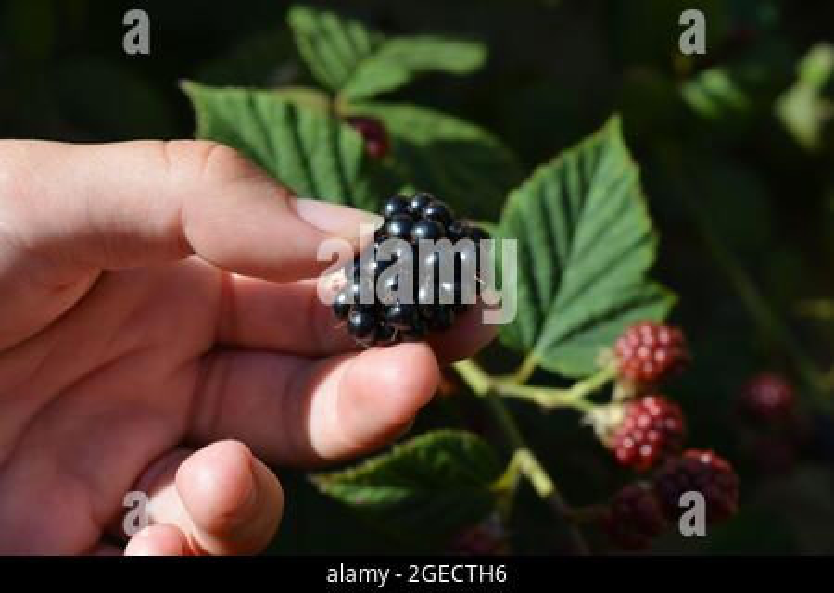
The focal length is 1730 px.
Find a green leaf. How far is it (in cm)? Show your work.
Pixel: (581, 254)
Edges: (566, 375), (612, 119)
Size in the image = sqrt((612 - 566)**2 + (375 - 119)**2) = 260 px
Real size ~ 5.2 cm
Distance from the camera = focal length * real size / size in the image = 1730 * 5.2 / 260 = 34.6 cm
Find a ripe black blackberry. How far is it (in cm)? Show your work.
Pixel: (416, 273)
Edges: (358, 340), (454, 219)
Size in the image = sqrt((454 - 358)**2 + (340 - 219)**2) = 154 px
Real size ~ 2.6 cm
Distance from the camera = focal length * real size / size in the image = 1730 * 2.6 / 154 = 29.2 cm
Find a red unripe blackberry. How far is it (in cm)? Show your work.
Pixel: (697, 480)
Edges: (655, 475), (736, 492)
Size in the image = sqrt((736 - 655)**2 + (492 - 475)**2) = 83 px
Real size ~ 1.5 cm
Distance from the camera = focal length * real size / size in the image = 1730 * 1.5 / 83 = 31.3 cm
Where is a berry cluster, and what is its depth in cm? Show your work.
Pixel: (658, 441)
Edges: (645, 323), (662, 529)
Size in the image = sqrt((662 - 645)**2 + (529 - 323)**2) = 207 px
Real size ~ 3.8 cm
Distance from the camera = focal length * real size / size in the image = 1730 * 3.8 / 207 = 31.8 cm
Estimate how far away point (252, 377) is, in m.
0.333
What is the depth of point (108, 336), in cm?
32.1
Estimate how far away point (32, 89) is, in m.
0.424
